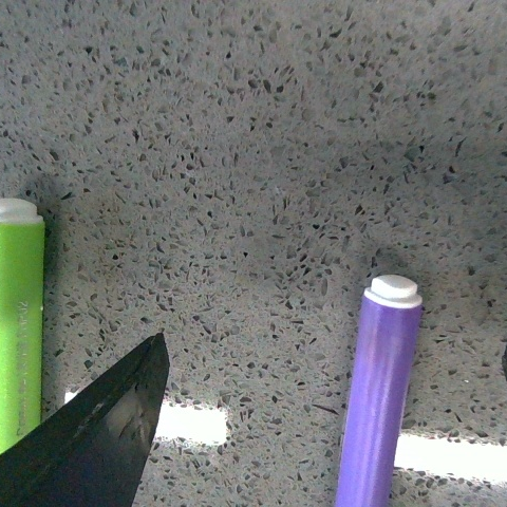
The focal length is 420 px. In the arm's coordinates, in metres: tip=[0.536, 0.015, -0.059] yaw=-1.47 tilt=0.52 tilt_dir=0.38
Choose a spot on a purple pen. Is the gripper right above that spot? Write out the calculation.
Purple pen: pixel (379, 402)
Spot straight below the gripper: (332, 332)
Offset right in the image ≈ 0.013 m
Offset up in the image ≈ -0.017 m
Image right, in the arm's axes = (cos(yaw), sin(yaw)) = (cos(-1.47), sin(-1.47)) = (0.101, -0.995)
Image up, in the arm's axes = (-sin(yaw), cos(yaw)) = (0.995, 0.101)
Move = offset right × image right + offset up × image up = 0.013 × (0.101, -0.995) + (-0.017) × (0.995, 0.101) = (-0.016, -0.015) m
Goal = tip + move = (0.536, 0.015) + (-0.016, -0.015) = (0.520, 0.000) m
Length of the move = √((-0.016)² + (-0.015)²) = 0.022 m
Lined up (within 0.02 m)? 0.022 ≥ 0.02, so no
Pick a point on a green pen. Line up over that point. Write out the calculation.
Green pen: pixel (12, 338)
Spot straight below the gripper: (332, 332)
Offset right in the image ≈ -0.096 m
Offset up in the image ≈ -0.006 m
Image right, in the arm's axes = (cos(yaw), sin(yaw)) = (cos(-1.47), sin(-1.47)) = (0.101, -0.995)
Image up, in the arm's axes = (-sin(yaw), cos(yaw)) = (0.995, 0.101)
Move = offset right × image right + offset up × image up = -0.096 × (0.101, -0.995) + (-0.006) × (0.995, 0.101) = (-0.016, 0.095) m
Goal = tip + move = (0.536, 0.015) + (-0.016, 0.095) = (0.520, 0.110) m
Length of the move = √((-0.016)² + 0.095²) = 0.096 m
Lined up already (within 0.02 m)? 0.096 ≥ 0.02, so no
